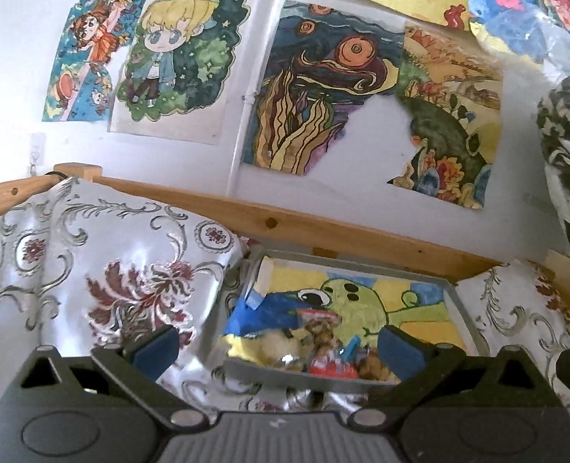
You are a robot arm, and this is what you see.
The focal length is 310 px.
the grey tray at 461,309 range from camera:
0.45 m
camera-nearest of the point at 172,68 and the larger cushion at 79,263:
the larger cushion at 79,263
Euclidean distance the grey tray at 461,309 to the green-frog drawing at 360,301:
0.18 m
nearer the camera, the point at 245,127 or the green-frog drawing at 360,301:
the green-frog drawing at 360,301
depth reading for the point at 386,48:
0.54 m
